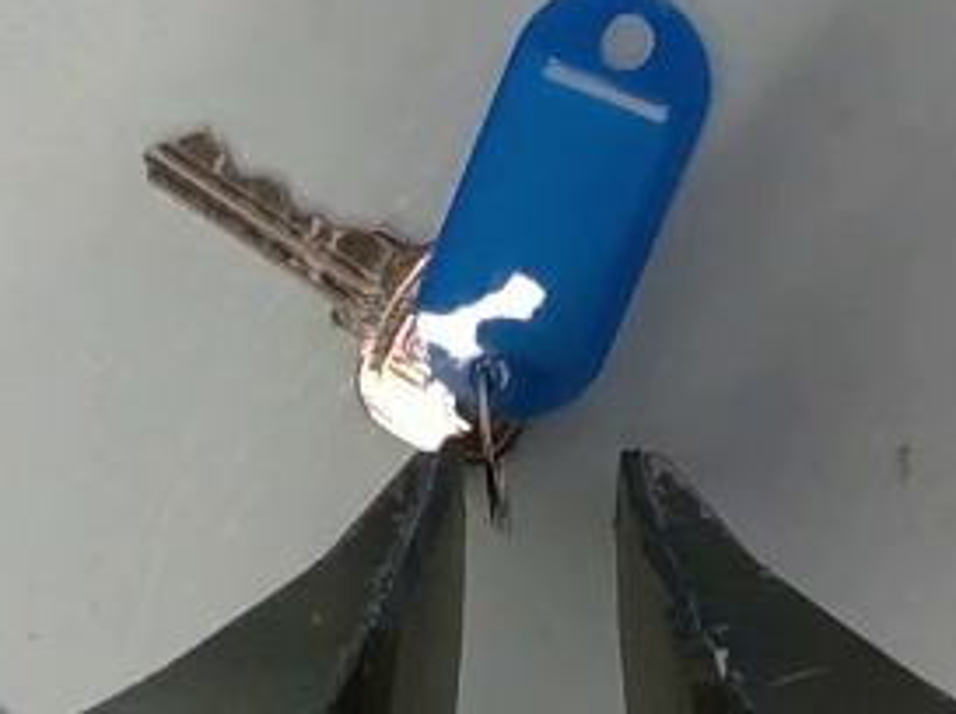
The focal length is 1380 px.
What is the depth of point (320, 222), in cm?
15.7
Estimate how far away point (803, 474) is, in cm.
15.2
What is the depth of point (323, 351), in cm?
15.8
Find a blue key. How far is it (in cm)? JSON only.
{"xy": [597, 110], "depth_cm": 15.0}
